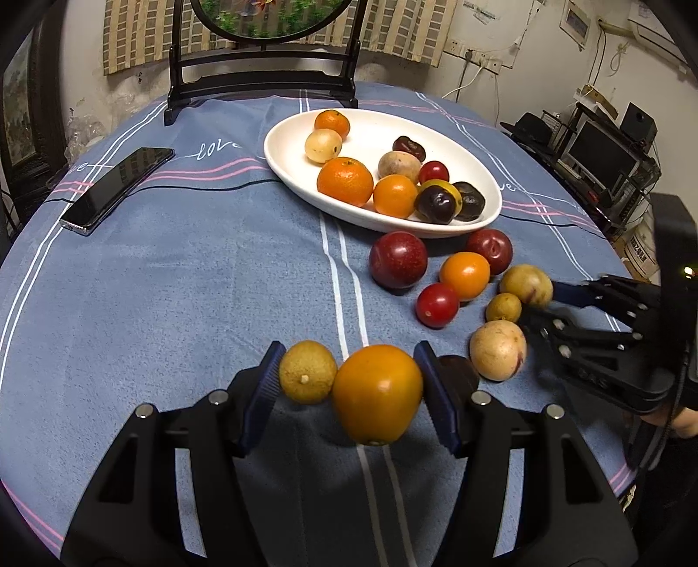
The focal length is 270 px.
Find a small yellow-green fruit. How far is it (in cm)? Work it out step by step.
Location: (307, 371)
Endpoints: (280, 362), (333, 382)
Apparent size = sqrt((333 - 280)**2 + (382 - 362)**2) = 57 px
Actual size ~ 2.3 cm
Depth = focal length * actual size / apparent size = 270 * 2.3 / 57 = 10.9 cm
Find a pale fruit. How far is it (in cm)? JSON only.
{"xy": [497, 357], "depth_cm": 13.2}
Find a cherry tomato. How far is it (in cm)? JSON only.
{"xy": [437, 305], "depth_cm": 15.4}
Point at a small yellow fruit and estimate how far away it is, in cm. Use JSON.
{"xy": [504, 307], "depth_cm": 16.0}
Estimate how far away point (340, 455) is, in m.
0.110
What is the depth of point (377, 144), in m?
0.316
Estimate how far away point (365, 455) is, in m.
0.111
